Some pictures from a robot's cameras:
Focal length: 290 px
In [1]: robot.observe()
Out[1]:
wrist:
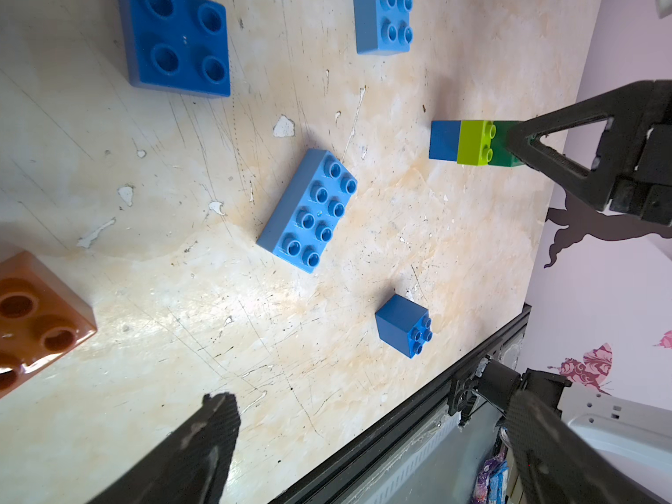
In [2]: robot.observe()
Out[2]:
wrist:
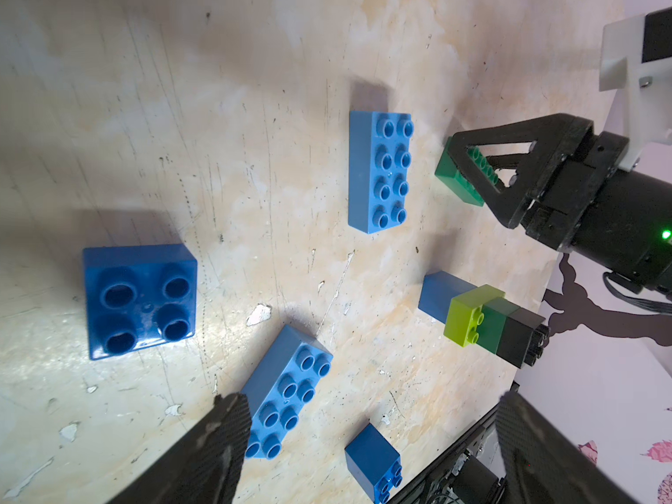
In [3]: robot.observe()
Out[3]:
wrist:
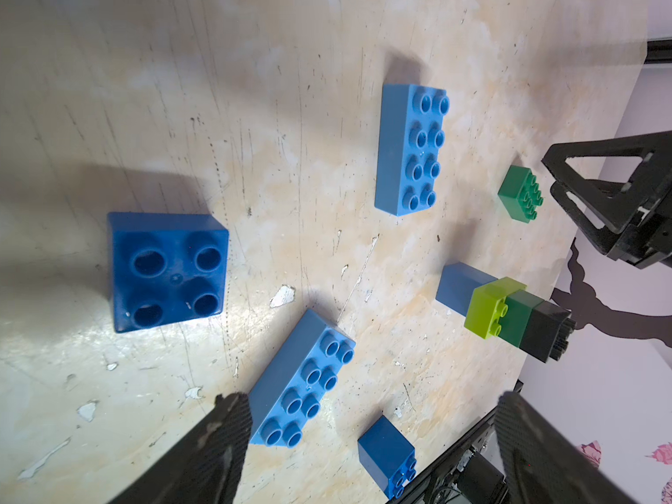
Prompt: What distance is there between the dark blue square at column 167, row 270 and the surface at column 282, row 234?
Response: Around 2.1 inches, point to point.

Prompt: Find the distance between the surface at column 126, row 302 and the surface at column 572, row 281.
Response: approx 32.2 inches

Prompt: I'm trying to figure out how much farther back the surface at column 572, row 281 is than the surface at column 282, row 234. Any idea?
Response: 19.2 inches, approximately.

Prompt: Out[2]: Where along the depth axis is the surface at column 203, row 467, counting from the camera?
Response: Close to 3.0 inches.

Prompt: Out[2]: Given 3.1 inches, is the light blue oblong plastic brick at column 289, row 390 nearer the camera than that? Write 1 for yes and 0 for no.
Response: 0

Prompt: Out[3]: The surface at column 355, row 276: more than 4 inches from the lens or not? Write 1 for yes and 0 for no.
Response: 1

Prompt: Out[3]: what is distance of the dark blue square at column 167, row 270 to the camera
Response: The camera is 3.9 inches from the dark blue square at column 167, row 270.

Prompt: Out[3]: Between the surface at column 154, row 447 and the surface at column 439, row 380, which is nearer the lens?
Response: Closer: the surface at column 154, row 447

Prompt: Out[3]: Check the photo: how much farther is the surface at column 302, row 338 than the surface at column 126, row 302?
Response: Around 2.6 inches, I think.

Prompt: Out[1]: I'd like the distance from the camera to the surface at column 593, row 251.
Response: The camera is 23.9 inches from the surface at column 593, row 251.

